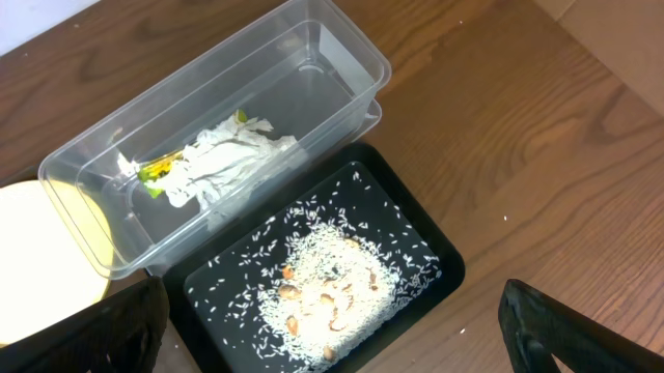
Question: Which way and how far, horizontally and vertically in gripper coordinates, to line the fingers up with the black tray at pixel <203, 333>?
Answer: left 13.5 cm and down 22.2 cm

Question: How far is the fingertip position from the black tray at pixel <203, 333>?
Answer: roughly 32.1 cm

